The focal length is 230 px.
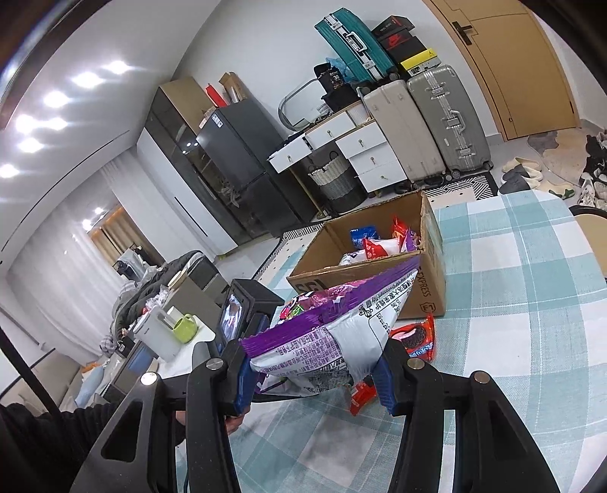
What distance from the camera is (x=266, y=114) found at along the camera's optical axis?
219.3cm

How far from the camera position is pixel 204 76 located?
2.002 meters

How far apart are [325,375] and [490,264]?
0.319 meters

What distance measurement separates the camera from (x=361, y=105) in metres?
1.409

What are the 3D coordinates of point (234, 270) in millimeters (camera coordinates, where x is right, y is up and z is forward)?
(-1028, -116, 2888)

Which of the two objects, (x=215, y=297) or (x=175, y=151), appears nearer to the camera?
(x=215, y=297)

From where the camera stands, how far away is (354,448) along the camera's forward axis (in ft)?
0.674

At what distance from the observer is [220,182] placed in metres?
2.676

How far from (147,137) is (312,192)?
2885mm

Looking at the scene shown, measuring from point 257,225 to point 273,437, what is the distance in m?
2.831

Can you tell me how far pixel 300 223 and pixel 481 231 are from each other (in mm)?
2198

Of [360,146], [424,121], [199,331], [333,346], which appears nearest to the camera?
[333,346]

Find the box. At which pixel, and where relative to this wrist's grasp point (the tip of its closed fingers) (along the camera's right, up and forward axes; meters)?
[428, 292], offset (0.137, 0.000, 0.127)

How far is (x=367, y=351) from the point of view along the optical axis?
0.087 metres

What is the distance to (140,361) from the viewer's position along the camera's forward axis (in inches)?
35.90

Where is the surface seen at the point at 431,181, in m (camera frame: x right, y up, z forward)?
(0.889, 0.610, 1.532)

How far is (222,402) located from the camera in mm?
63

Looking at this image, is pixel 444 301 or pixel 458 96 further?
pixel 458 96
